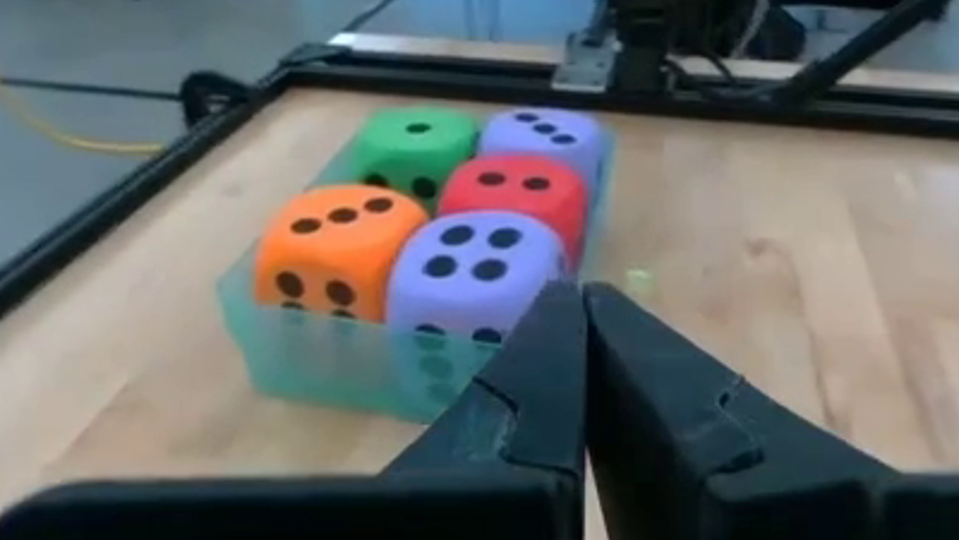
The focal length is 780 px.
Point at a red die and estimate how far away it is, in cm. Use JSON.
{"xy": [531, 186], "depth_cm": 46.8}
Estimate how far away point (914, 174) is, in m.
0.64
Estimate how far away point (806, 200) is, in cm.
60.5
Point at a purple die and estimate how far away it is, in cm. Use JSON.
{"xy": [483, 258], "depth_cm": 37.9}
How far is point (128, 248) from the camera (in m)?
0.55
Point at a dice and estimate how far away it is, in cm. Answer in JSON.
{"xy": [339, 234], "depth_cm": 41.2}
